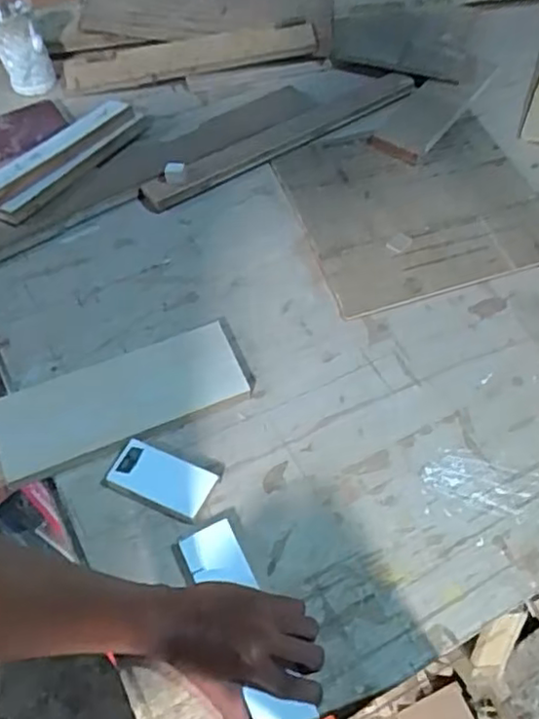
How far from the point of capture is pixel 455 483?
0.622m

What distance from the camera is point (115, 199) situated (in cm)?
82.4

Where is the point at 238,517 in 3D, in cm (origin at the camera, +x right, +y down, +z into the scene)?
(-2.9, 15.0, 61.1)

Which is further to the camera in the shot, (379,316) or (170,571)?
(379,316)

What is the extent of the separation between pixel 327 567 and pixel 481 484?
6.86 inches

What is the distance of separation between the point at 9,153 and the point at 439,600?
747 millimetres

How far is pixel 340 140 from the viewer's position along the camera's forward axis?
0.895 metres

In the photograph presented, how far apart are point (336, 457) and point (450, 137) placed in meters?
0.507

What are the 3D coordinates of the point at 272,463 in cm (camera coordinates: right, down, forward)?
(0.3, 10.4, 64.4)

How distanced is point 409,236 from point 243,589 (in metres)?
0.469

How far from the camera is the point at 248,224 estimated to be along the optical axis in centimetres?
82.0

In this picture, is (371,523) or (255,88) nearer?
(371,523)

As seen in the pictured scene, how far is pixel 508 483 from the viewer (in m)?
0.620

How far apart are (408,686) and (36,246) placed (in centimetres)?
91.6

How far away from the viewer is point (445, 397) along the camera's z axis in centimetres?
67.5

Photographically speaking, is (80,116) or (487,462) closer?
(487,462)

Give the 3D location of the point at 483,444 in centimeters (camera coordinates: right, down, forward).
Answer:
(21.8, 8.7, 64.4)

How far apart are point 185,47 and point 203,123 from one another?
0.123 meters

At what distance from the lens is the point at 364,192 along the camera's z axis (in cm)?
83.8

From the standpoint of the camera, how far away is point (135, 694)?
534 millimetres

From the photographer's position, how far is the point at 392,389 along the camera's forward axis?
2.248 feet

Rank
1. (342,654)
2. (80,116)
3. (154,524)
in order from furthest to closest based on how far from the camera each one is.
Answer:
(80,116)
(154,524)
(342,654)

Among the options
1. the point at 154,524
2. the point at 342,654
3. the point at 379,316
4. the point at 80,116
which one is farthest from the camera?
the point at 80,116
